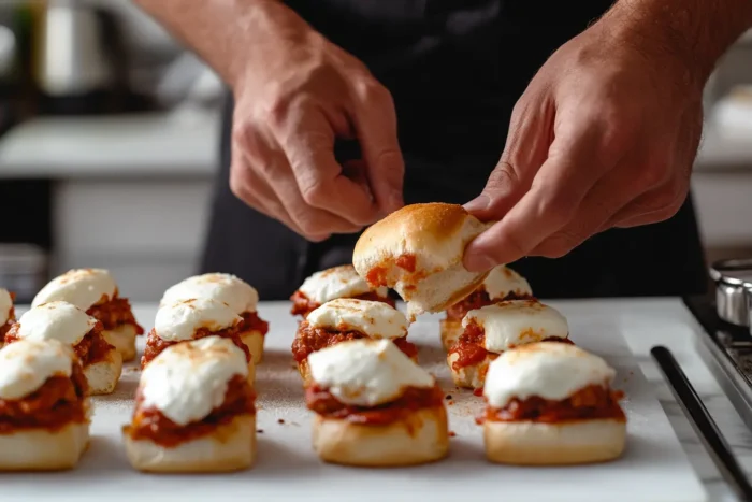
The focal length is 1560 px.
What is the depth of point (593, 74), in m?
0.707
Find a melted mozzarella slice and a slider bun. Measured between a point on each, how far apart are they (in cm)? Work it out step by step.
Melted mozzarella slice: at (544, 373), depth ≈ 65.7 cm
Slider bun: at (553, 442), depth ≈ 65.5 cm
Difference in the image plane ≈ 2.9 cm
Depth difference = 65.7 - 65.5 = 0.2 cm
Straight-line distance = sqrt(difference in the image plane^2 + depth difference^2) = sqrt(2.9^2 + 0.2^2) = 2.9 cm
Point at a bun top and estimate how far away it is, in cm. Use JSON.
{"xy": [421, 255], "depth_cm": 71.5}
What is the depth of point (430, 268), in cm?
71.9
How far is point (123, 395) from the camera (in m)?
0.760
